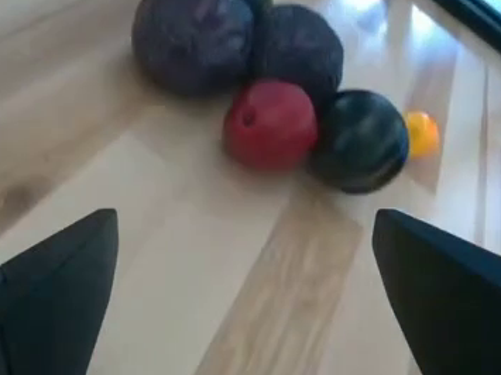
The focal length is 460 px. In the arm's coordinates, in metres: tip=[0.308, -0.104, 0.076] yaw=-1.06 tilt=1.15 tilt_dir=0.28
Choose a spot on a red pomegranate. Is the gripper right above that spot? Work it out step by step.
Red pomegranate: pixel (271, 121)
Spot straight below the gripper: (127, 347)
Gap right in the picture: about 0.043 m
Gap up in the picture: about 0.099 m
Picture right, in the arm's axes = (cos(yaw), sin(yaw)) = (cos(-1.06), sin(-1.06)) = (0.489, -0.872)
Picture up, in the arm's axes = (-sin(yaw), cos(yaw)) = (0.872, 0.489)
Move = gap right * picture right + gap up * picture up = 0.043 * (0.489, -0.872) + 0.099 * (0.872, 0.489) = (0.107, 0.011) m
Target = tip + move = (0.308, -0.104) + (0.107, 0.011) = (0.415, -0.093) m
Length of the move = sqrt(0.107^2 + 0.011^2) = 0.108 m
Lined up (within 0.02 m)? 0.108 >= 0.02, so no
